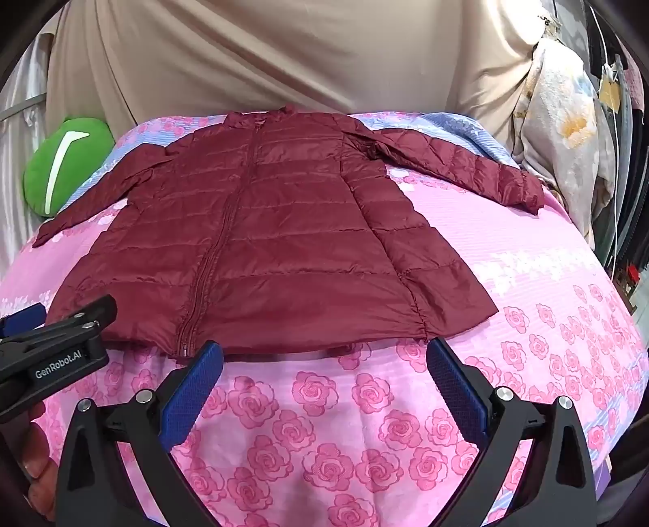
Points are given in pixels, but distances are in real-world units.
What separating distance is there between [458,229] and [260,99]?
597 millimetres

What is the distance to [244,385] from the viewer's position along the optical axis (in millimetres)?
177

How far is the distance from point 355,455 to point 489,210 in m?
0.46

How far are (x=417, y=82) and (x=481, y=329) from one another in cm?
68.6

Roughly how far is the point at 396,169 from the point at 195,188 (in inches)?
15.24

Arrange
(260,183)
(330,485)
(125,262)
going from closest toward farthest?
(330,485) < (125,262) < (260,183)

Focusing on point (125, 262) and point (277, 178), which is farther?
point (277, 178)

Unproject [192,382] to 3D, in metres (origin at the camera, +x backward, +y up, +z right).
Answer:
(-0.077, -0.041, -0.050)

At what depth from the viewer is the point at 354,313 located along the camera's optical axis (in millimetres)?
202

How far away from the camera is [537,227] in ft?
1.20

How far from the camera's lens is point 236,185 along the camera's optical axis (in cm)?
38.2

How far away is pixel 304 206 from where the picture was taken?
1.072 feet

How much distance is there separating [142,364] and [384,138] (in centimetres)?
57.0

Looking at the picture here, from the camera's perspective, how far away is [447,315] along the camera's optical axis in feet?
0.71

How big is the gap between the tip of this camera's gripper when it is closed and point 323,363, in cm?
7.8

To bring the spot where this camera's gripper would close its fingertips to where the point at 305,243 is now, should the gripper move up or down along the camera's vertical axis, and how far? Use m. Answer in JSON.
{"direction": "up", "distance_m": 0.066}

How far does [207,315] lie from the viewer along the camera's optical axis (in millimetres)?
194

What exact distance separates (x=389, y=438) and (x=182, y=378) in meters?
0.15

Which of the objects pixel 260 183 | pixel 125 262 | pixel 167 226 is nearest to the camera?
pixel 125 262

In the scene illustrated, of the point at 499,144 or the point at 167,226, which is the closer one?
the point at 167,226

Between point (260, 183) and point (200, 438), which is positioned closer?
point (200, 438)

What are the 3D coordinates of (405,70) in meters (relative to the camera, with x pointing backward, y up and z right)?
(-0.503, 0.557, 0.218)

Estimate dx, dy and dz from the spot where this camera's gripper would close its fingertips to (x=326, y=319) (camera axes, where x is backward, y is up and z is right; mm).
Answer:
(-65, -1, -2)

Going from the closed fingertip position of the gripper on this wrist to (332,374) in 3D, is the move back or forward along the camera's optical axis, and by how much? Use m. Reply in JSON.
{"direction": "forward", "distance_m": 0.060}

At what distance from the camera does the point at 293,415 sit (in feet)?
0.53

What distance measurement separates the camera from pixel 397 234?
0.979 feet

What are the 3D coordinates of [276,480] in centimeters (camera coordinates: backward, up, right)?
(-12.4, -14.2, -3.5)
